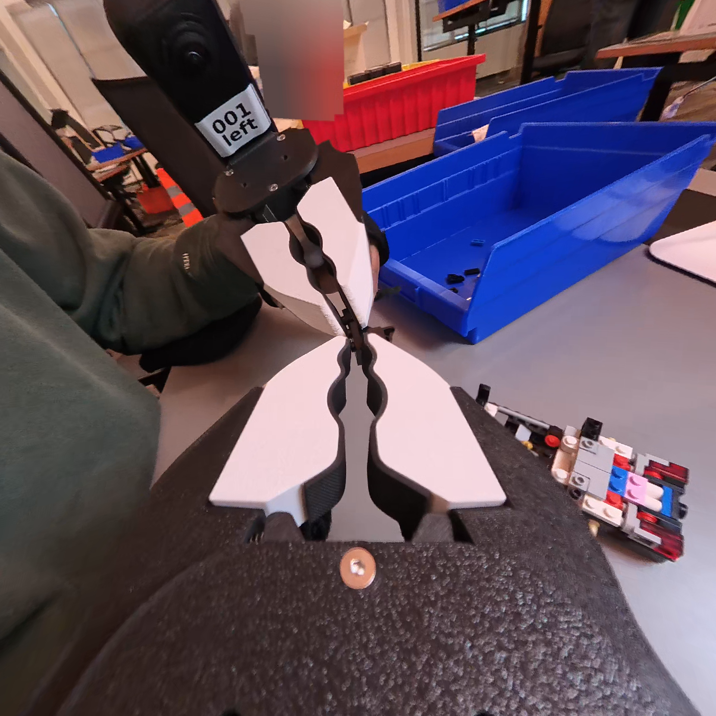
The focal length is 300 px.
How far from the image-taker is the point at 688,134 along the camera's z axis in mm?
281

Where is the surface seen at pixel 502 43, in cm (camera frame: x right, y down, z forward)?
(212.3, -462.7, 441.4)

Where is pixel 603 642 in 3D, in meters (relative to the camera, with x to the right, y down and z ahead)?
(0.035, 0.041, 0.043)

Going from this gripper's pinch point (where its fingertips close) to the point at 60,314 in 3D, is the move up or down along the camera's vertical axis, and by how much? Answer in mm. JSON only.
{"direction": "up", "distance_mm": 28}

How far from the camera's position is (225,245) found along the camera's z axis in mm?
179

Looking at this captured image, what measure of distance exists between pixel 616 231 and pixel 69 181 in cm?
90.8

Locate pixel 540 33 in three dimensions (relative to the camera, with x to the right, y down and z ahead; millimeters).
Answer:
(1717, -3044, 2820)

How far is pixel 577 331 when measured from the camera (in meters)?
0.266

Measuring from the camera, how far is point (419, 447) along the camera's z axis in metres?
0.076

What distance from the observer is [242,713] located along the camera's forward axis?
0.037 metres

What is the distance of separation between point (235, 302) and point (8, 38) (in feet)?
22.560

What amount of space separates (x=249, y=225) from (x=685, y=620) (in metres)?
0.294

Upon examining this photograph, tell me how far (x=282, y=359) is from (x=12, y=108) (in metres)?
0.717

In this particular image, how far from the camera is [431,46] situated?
13.764ft

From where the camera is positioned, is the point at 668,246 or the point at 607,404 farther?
the point at 668,246

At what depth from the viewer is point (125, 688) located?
0.125 feet

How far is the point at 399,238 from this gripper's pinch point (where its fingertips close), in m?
0.298

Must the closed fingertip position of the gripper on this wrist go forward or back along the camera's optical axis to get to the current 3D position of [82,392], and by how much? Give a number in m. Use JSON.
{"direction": "forward", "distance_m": 0.077}

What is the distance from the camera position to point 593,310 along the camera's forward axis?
0.280 m

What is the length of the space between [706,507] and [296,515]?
227mm

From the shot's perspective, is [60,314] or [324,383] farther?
[60,314]

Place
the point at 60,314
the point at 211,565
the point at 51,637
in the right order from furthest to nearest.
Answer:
1. the point at 60,314
2. the point at 51,637
3. the point at 211,565

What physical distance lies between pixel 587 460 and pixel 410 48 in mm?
6959

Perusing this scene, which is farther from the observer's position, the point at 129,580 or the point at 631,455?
the point at 631,455

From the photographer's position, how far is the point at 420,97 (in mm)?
659

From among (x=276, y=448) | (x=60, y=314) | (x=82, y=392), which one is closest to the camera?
(x=276, y=448)

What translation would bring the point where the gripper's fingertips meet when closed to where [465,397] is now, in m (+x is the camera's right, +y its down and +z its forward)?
(0.033, 0.020, -0.053)
